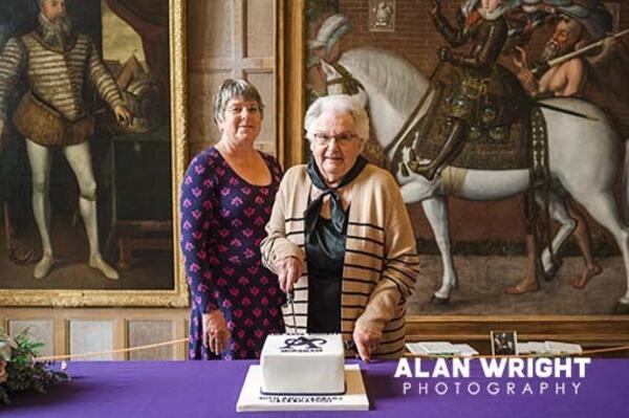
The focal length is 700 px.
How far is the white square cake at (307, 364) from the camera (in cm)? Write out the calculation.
Edge pixels: (259, 364), (344, 364)
Physical size ≈ 22.8 cm
Size in pixels = 344 − 259 = 85 px
Distance = focal length × physical size ÷ size in pixels = 700 × 22.8 ÷ 85 = 187.8 cm
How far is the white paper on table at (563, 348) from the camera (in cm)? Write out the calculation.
Edge pixels: (545, 347), (582, 350)
Physical size ≈ 22.0 cm
Size in pixels = √((582 − 545)² + (350 − 347)²) = 37 px
Distance = focal length × physical size ÷ size in pixels = 700 × 22.0 ÷ 37 = 416.2 cm
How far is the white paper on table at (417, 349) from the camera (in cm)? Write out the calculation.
Edge pixels: (406, 348), (424, 348)
Physical size ≈ 10.6 cm
Size in pixels = 424 − 406 = 18 px
Distance = focal length × physical size ÷ size in pixels = 700 × 10.6 ÷ 18 = 412.2 cm
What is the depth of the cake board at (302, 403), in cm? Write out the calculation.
Edge pixels: (239, 393), (367, 393)
Physical size ≈ 33.5 cm
Size in pixels = 367 − 239 = 128 px
Distance = focal length × physical size ÷ size in pixels = 700 × 33.5 ÷ 128 = 183.2 cm
